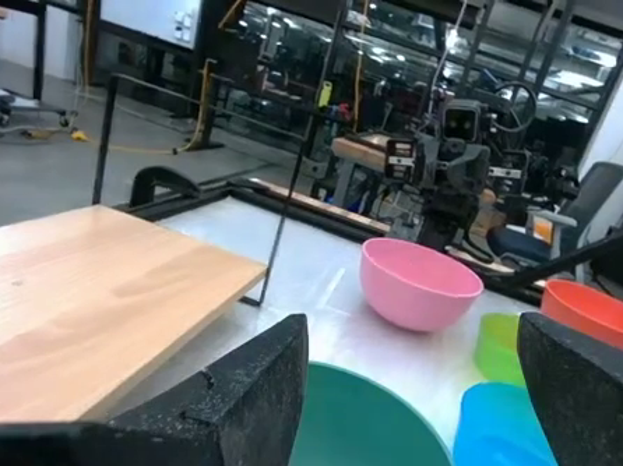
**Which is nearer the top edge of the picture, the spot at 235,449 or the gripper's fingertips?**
the gripper's fingertips

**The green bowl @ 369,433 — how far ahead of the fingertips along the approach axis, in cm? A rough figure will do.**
14

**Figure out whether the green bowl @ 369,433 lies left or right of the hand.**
left

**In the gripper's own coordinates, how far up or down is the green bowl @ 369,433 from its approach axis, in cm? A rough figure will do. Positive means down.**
15

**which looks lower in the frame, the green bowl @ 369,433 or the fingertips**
the green bowl @ 369,433

